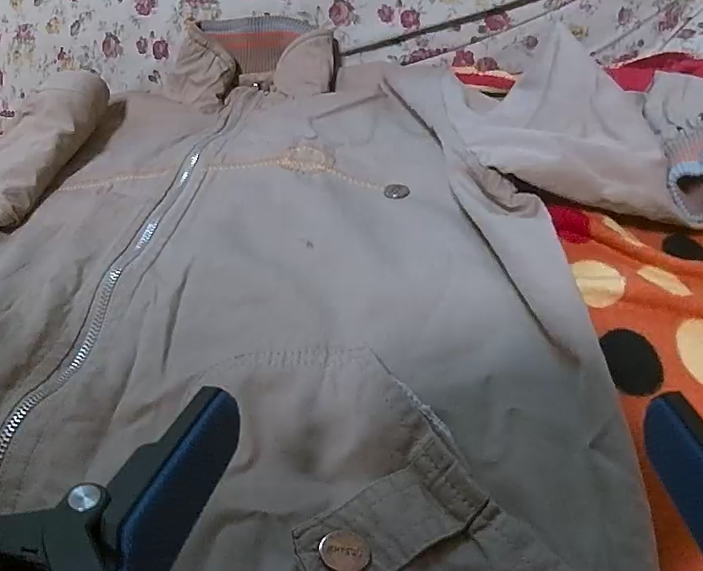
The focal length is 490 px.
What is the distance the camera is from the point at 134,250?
0.260 m

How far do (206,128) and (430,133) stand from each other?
0.186 meters

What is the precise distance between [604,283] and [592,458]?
9.1 cm

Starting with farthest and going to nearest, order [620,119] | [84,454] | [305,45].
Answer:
[305,45]
[620,119]
[84,454]

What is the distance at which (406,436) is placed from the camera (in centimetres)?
16.6

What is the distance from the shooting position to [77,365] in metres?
0.200

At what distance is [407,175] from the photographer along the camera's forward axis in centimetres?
29.7

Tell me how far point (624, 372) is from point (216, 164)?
28.3 centimetres

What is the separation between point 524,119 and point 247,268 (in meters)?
0.197

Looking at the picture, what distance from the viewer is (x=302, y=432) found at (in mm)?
174

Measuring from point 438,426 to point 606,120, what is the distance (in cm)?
21.1

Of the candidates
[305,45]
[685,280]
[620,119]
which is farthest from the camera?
[305,45]

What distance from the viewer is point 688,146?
0.219 metres

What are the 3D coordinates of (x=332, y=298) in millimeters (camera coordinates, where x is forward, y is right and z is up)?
(219, -9, -6)

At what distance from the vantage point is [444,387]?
0.581 ft

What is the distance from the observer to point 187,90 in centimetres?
43.4

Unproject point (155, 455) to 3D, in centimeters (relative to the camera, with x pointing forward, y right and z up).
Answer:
(8.7, -3.9, -3.3)

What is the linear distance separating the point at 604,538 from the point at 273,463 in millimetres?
115

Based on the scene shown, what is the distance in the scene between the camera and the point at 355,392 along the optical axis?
0.597 ft

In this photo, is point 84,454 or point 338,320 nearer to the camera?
point 84,454

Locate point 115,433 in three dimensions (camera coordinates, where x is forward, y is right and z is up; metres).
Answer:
(0.175, -0.097, -0.059)

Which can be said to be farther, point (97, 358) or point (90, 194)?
point (90, 194)
